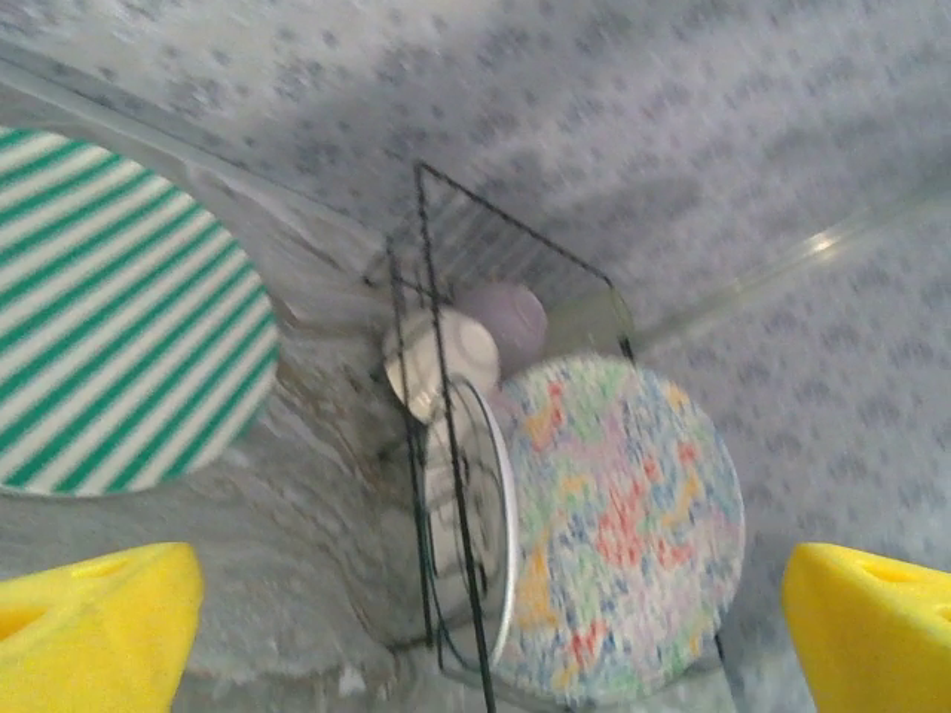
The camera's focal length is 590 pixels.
lateral offset of the striped plate located at column 140, row 333 from the gripper fingers? -> Left: 231 millimetres
Lateral offset, tool tip to the squiggle-patterned plate located at column 629, row 498? -> Right: 104 millimetres
Along the approach vector, what's the offset from the TCP to the squiggle-patterned plate located at column 629, row 498? -> About 277 millimetres
How far is it, along the gripper's heading, from the fingertips to the striped plate located at column 140, row 333? -> About 281 millimetres
